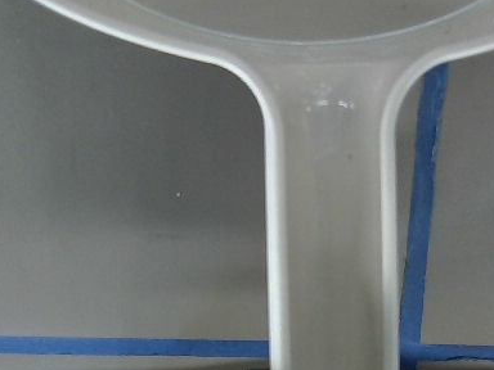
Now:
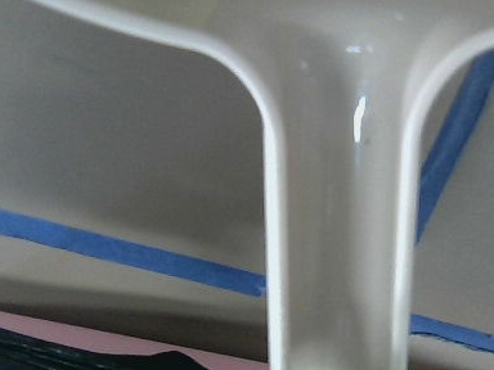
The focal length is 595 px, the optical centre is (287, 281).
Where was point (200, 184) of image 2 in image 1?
[263, 289]
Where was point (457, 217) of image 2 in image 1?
[447, 266]
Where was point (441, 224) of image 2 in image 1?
[438, 273]
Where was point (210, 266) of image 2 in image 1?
hidden
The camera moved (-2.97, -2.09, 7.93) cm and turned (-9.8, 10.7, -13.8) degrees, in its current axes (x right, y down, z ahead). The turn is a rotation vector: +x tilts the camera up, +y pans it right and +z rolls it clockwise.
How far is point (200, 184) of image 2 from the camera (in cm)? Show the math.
In image 1: (263, 289)
Lens distortion: small
With the camera's turn undone = (263, 289) rotated by (9.8, -10.7, 13.8) degrees = (161, 166)
Shift in x = 161 - 200 = -39 px
Pixels from centre = 161 - 287 = -126 px
Depth = (focal length · move right - pixels from centre · move ahead) / shift = (595 · (-2.97) - (-126) · 7.93) / (-39) = (-1767.15 - (-999.18)) / (-39) = -767.97 / (-39) = 19.7 cm
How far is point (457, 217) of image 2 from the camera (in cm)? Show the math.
In image 1: (447, 266)
Lens distortion: small
With the camera's turn undone = (447, 266) rotated by (9.8, -10.7, 13.8) degrees = (346, 191)
Shift in x = 346 - 457 = -111 px
Pixels from centre = 346 - 287 = 59 px
Depth = (focal length · move right - pixels from centre · move ahead) / shift = (595 · (-2.97) - 59 · 7.93) / (-111) = (-1767.15 - 467.87) / (-111) = -2235.02 / (-111) = 20.1 cm
